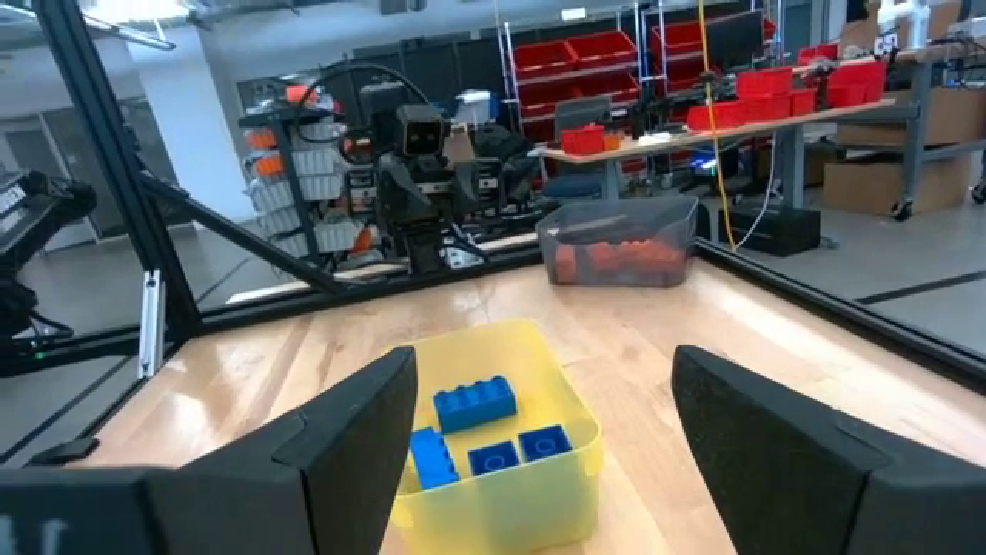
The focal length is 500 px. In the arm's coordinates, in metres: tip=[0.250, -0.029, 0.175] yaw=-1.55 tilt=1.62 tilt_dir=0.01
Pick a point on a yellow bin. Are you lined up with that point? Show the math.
Yellow bin: at (518, 509)
Going straight down, the gripper lands: below the image
Error right in the image ≈ -0.023 m
Error up in the image ≈ 0.113 m
Image right, in the arm's axes = (cos(yaw), sin(yaw)) = (cos(-1.55), sin(-1.55)) = (0.021, -1.000)
Image up, in the arm's axes = (-sin(yaw), cos(yaw)) = (1.000, 0.021)
Move = error right × image right + error up × image up = -0.023 × (0.021, -1.000) + 0.113 × (1.000, 0.021) = (0.113, 0.025) m
Target = tip + move = (0.250, -0.029) + (0.113, 0.025) = (0.363, -0.004) m
Distance to move = √(0.113² + 0.025²) = 0.116 m
Lined up (within 0.02 m)? 0.116 ≥ 0.02, so no
